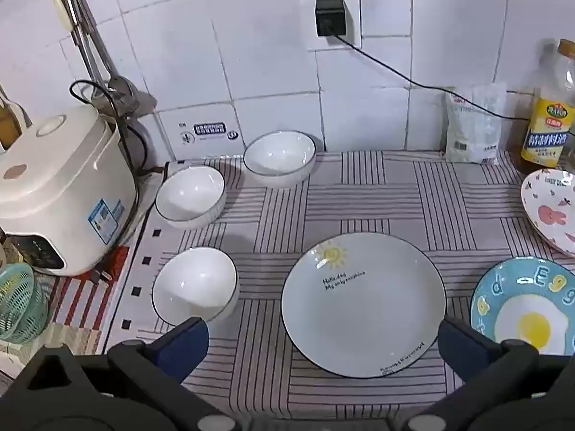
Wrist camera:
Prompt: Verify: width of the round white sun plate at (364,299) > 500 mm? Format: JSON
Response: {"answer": false}

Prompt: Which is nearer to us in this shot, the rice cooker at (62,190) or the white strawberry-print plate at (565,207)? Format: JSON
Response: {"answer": "rice cooker"}

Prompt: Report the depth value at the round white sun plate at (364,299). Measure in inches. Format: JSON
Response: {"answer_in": 17.9}

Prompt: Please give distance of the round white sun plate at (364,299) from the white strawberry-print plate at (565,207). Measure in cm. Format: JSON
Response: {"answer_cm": 38.7}

